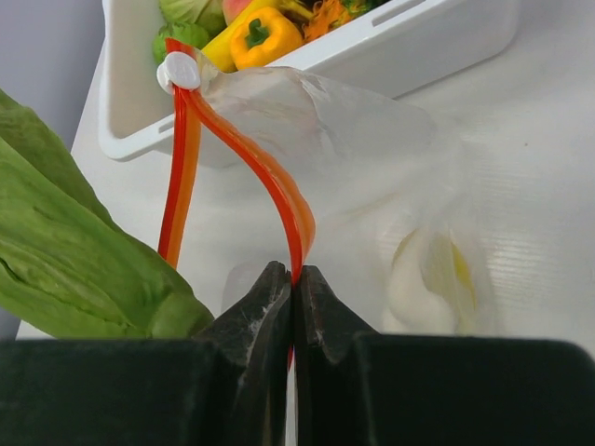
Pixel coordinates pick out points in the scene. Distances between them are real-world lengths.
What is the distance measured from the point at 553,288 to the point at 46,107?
0.779 m

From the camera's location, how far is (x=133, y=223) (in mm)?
582

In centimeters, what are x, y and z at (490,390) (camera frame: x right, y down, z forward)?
(1.5, 1.3, 3.1)

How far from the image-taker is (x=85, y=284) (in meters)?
0.147

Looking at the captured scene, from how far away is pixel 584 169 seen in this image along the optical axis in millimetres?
322

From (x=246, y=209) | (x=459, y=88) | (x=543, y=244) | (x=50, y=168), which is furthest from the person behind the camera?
(x=246, y=209)

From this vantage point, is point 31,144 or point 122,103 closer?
point 31,144

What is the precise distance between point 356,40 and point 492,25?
13.0 centimetres

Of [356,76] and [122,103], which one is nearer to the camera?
[356,76]

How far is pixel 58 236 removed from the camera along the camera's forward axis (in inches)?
5.93

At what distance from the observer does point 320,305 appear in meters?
0.099

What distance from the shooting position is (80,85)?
2.398ft

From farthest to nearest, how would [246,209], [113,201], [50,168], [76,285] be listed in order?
1. [113,201]
2. [246,209]
3. [50,168]
4. [76,285]

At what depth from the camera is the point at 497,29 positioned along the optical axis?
331 mm

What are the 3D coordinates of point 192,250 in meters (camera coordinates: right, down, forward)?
(-0.134, 0.034, 0.514)

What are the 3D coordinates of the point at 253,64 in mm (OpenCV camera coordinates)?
(-43, -155, 392)

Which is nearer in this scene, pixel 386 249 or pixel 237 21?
pixel 386 249

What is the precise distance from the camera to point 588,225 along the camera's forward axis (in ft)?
1.026

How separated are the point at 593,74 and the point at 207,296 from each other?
44.5 cm

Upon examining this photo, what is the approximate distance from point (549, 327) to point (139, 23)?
0.540 meters

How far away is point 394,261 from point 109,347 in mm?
343

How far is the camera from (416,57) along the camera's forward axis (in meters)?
0.343
